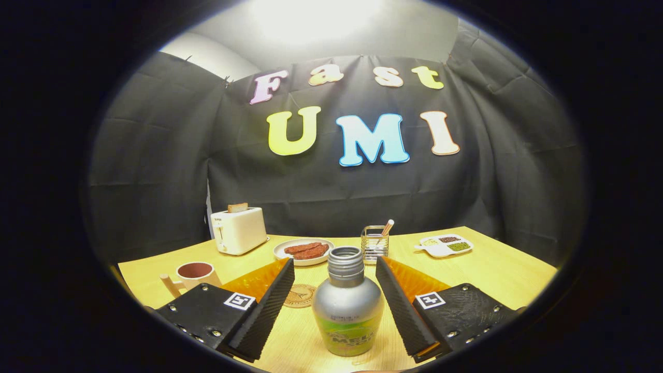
Which is nearest the camera out of the surface at (272, 81) and the round coaster at (300, 295)? Answer: the round coaster at (300, 295)
Depth reading at the surface at (427, 253)? No need to be exact. Answer: about 41 centimeters
In this picture, how far from the camera is the bottle at (347, 305)? No need to be exact. Answer: about 10 centimeters
Tell me how far into the scene the surface at (339, 228) sits, measured from the camera. No need to be exact. Answer: about 76 centimeters
What is the distance between the camera and the surface at (229, 255)? No need to be exact. Answer: about 49 centimeters
How far is the surface at (233, 287) from the bottle at (347, 305)? No need to be exact. Answer: about 8 centimeters
Would you say the surface at (290, 219) sits under 100 centimeters away from the camera? Answer: yep
which of the surface at (321, 273) and the surface at (233, 287) does the camera see from farther away Answer: the surface at (321, 273)
